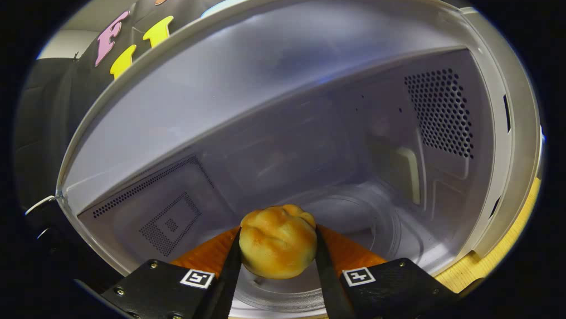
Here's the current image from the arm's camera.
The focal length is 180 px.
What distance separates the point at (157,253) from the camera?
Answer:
Around 5.1 in
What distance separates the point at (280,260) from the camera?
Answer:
Around 3.8 in
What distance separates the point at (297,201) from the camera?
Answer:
Around 12.0 in
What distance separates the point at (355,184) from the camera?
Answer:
Around 11.4 in
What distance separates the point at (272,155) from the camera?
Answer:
Around 12.0 in
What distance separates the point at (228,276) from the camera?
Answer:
Around 3.0 in
